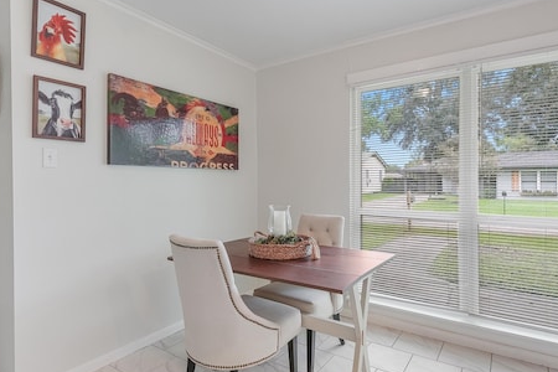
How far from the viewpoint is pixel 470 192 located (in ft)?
7.97

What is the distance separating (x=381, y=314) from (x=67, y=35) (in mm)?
3028

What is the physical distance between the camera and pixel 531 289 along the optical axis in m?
2.25

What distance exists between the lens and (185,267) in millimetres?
1633

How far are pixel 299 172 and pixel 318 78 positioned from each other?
92 centimetres

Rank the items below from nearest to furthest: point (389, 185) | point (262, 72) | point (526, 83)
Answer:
point (526, 83)
point (389, 185)
point (262, 72)

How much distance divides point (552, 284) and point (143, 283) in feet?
9.40

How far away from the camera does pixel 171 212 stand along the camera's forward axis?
8.93 feet

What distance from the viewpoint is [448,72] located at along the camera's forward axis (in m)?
2.48

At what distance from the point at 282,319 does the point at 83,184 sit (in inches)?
58.8

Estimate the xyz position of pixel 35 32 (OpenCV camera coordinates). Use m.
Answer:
(-1.37, -0.87, 1.91)

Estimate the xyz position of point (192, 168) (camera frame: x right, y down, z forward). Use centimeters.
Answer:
(-73, -16, 288)

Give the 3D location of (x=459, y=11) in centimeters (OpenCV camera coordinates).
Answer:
(132, -128, 232)

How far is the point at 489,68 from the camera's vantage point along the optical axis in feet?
7.64

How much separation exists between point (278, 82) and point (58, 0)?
1901mm

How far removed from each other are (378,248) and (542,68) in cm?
178

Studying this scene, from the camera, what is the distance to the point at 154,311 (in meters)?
2.61

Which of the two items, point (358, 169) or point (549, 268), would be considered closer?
point (549, 268)

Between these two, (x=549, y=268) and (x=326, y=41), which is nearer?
(x=549, y=268)

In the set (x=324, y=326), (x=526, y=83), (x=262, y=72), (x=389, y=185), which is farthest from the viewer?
(x=262, y=72)

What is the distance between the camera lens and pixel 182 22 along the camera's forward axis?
102 inches

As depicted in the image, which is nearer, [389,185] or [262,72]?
[389,185]

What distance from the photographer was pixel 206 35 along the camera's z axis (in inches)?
110
